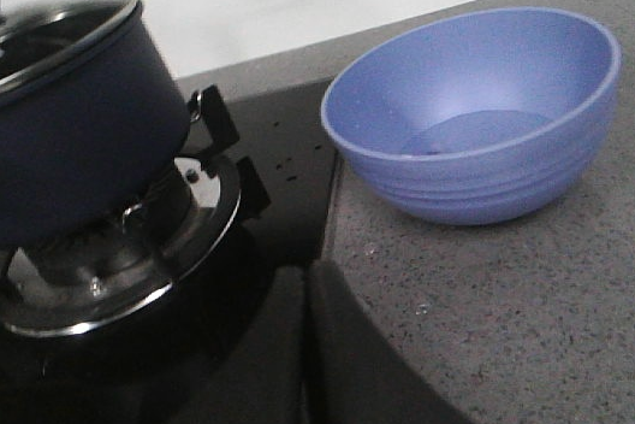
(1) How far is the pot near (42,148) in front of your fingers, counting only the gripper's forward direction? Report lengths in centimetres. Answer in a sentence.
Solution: Along the tool axis, the pot near (42,148) sits beyond the tool tip by 16.7 cm.
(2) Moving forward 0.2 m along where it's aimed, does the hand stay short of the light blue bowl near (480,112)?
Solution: yes
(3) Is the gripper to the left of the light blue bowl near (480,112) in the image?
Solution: yes
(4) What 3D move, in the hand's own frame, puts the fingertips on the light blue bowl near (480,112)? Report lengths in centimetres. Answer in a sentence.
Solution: In the end effector's own frame, reaching the light blue bowl near (480,112) takes a move of 11.1 cm to the right, 4.0 cm down and 25.9 cm forward.
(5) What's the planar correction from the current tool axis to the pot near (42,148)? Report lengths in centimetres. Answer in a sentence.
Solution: The alignment correction needed for the pot near (42,148) in the gripper's frame is 12.6 cm to the left and 2.9 cm down.
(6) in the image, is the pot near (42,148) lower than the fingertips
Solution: No.
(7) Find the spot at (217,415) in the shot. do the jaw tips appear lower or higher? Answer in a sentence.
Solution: In the shot, the jaw tips appear higher than the spot at (217,415).
